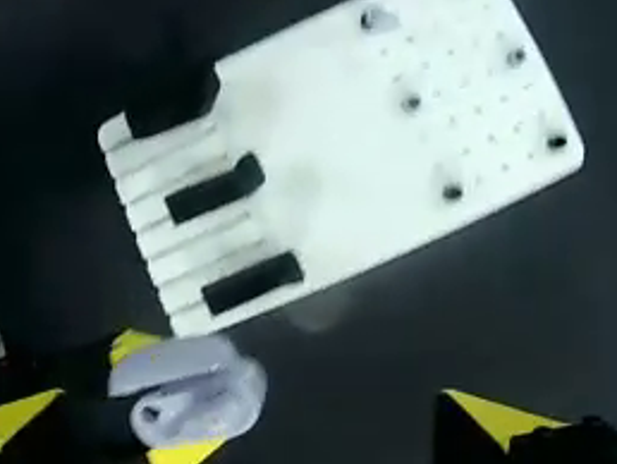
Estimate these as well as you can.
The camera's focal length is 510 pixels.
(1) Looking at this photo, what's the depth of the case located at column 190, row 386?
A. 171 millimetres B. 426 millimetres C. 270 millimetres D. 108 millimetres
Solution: A
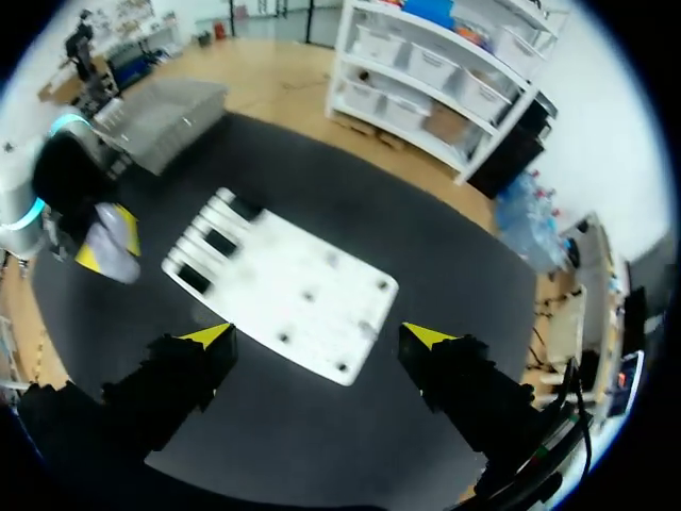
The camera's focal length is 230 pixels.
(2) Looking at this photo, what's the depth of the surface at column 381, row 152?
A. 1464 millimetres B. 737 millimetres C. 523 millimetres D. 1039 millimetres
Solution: A
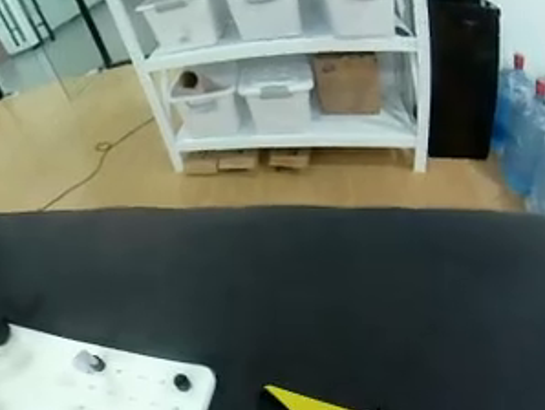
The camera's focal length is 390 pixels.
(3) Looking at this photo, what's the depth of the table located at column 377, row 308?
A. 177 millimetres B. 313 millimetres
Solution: B
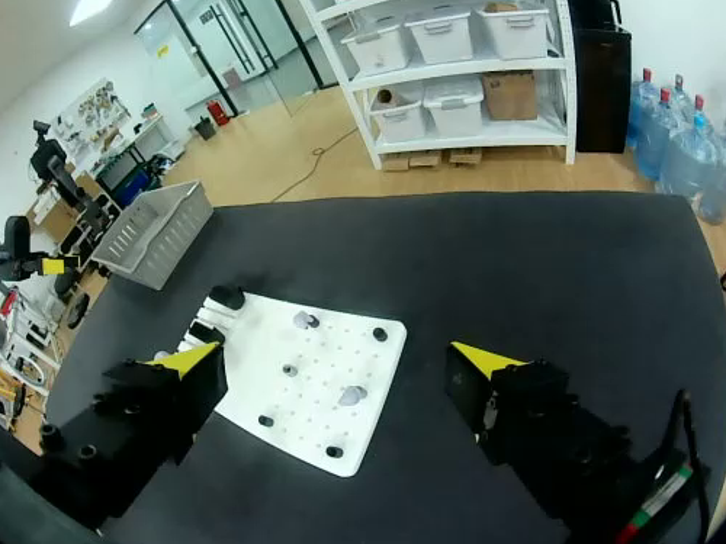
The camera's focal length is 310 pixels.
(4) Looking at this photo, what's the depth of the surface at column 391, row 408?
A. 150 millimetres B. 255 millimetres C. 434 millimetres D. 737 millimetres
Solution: B
